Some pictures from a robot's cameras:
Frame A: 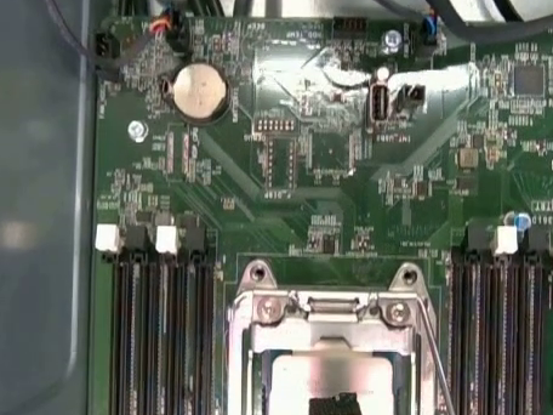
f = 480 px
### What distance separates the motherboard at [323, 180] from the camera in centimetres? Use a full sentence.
The motherboard at [323, 180] lies at roughly 17.9 cm from the camera.

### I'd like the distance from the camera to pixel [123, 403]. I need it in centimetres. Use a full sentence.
The camera depth at pixel [123, 403] is 17.7 cm.

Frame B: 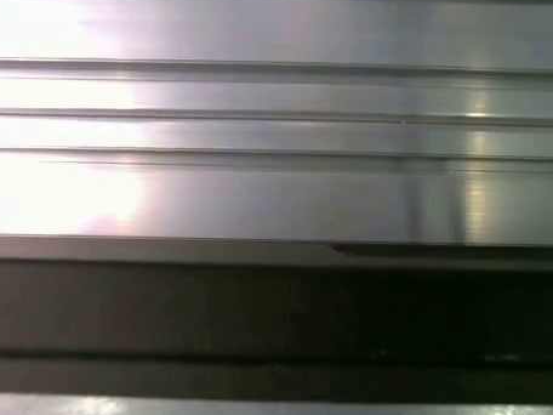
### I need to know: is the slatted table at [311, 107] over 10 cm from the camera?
yes

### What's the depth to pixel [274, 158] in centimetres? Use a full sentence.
Measured from the camera, pixel [274, 158] is 22.6 cm away.

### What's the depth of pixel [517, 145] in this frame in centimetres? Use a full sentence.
In this image, the depth of pixel [517, 145] is roughly 21.8 cm.

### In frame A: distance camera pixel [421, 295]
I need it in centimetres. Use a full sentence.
Judging by eye, pixel [421, 295] is 17.2 cm from the camera.

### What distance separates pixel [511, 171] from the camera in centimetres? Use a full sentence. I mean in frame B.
Pixel [511, 171] has a depth from the camera of 22.1 cm.

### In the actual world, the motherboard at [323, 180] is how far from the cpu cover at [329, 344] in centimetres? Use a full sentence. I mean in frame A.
The cpu cover at [329, 344] lies at a distance from the motherboard at [323, 180] of about 5.9 cm.

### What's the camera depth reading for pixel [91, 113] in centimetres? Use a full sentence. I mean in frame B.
The distance between the lens and pixel [91, 113] is 22.9 cm.

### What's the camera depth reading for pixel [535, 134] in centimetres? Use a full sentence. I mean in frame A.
Pixel [535, 134] sits 17.4 cm from the camera.

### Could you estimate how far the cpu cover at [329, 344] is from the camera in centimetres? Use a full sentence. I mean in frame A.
The distance between the lens and the cpu cover at [329, 344] is 16.8 cm.

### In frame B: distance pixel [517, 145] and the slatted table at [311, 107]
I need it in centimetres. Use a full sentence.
Taking depth into account, pixel [517, 145] and the slatted table at [311, 107] are 9.8 cm apart.

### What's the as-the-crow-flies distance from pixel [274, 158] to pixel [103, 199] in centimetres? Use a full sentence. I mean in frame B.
The distance from pixel [274, 158] to pixel [103, 199] is 8.5 cm.

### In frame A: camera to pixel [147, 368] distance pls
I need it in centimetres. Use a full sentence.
The camera's distance to pixel [147, 368] comes out to 17.8 cm.

